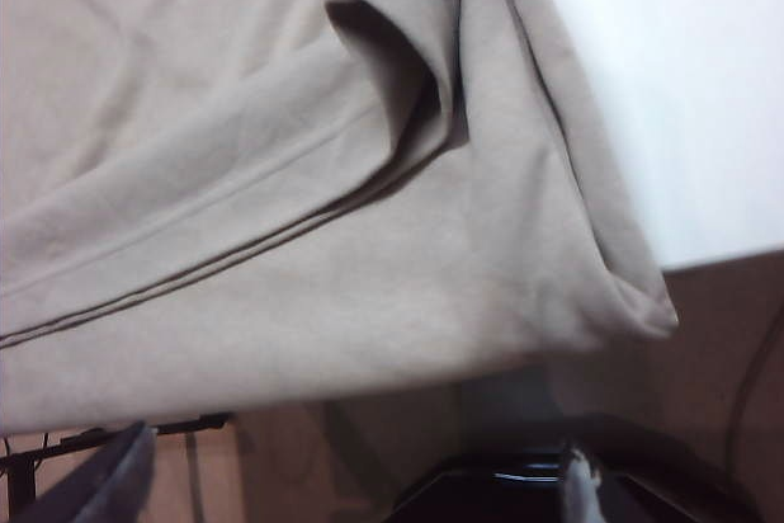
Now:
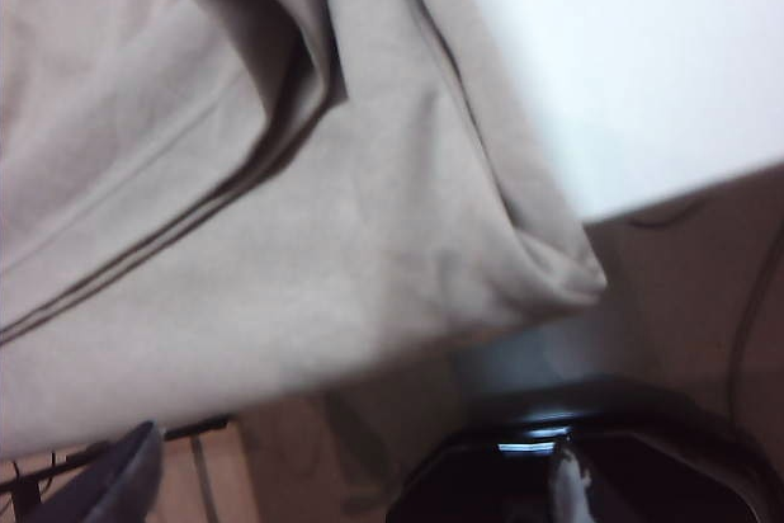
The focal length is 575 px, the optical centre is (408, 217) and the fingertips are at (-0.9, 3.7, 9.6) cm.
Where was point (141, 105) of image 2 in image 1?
[265, 127]
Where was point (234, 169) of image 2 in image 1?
[347, 190]
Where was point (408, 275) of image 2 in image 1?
[510, 298]
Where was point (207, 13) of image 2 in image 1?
[359, 65]
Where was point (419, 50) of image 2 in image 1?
[537, 115]
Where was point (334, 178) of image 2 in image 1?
[442, 209]
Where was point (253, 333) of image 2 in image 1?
[348, 333]
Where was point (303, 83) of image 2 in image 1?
[423, 128]
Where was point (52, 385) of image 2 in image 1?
[138, 362]
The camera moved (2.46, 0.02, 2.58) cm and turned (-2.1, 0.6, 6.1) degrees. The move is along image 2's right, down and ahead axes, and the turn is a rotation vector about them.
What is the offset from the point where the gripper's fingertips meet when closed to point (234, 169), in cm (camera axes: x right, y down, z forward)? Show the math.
Same point in image 1: (347, 190)
Lens distortion: small
Without the rotation = (347, 190) rotated by (2.1, -0.6, -6.1) degrees = (337, 176)
Disparity in x = 337 − 234 = 103 px
Pixels from centre = 337 − 408 = -71 px
Depth = (focal length × move right − pixels from centre × move ahead) / disparity = (575 × 2.46 − (-71) × 2.58) / 103 = (1414.5 − (-183.18)) / 103 = 1597.68 / 103 = 15.5 cm
Right of the camera = (x − centre x) × depth / focal length = (234 − 408) × 15.5 / 575 = -4.7 cm
Down from the camera = (y − centre y) × depth / focal length = (169 − 217) × 15.5 / 575 = -1.3 cm
Offset = (right, down, depth) − fingertips = (-4.7, -1.3, 15.5) − (-0.9, 3.7, 9.6) = (-3.8, -5.0, 5.9) cm
Between the fingers? no
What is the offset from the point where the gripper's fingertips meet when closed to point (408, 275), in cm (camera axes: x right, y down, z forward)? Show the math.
Same point in image 1: (510, 298)
Lens distortion: small
Without the rotation = (510, 298) rotated by (2.1, -0.6, -6.1) degrees = (510, 266)
Disparity in x = 510 − 408 = 102 px
Pixels from centre = 510 − 408 = 102 px
Depth = (focal length × move right − pixels from centre × move ahead) / disparity = (575 × 2.46 − 102 × 2.58) / 102 = (1414.5 − 263.16) / 102 = 1151.34 / 102 = 11.3 cm
Right of the camera = (x − centre x) × depth / focal length = (408 − 408) × 11.3 / 575 = 0.0 cm
Down from the camera = (y − centre y) × depth / focal length = (275 − 217) × 11.3 / 575 = 1.1 cm
Offset = (right, down, depth) − fingertips = (0.0, 1.1, 11.3) − (-0.9, 3.7, 9.6) = (0.9, -2.6, 1.7) cm
Between the fingers? no
